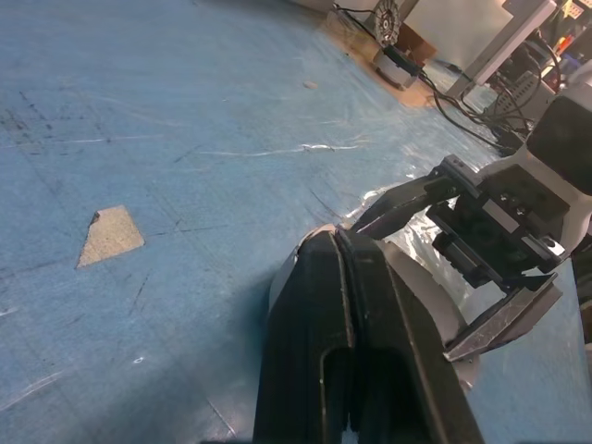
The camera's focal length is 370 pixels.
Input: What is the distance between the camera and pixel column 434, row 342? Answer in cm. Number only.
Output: 6.3
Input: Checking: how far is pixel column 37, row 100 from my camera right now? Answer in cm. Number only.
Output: 18.7
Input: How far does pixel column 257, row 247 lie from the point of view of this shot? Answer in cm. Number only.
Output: 19.6
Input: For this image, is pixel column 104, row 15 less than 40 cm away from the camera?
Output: yes
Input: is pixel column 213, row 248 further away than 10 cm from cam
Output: yes
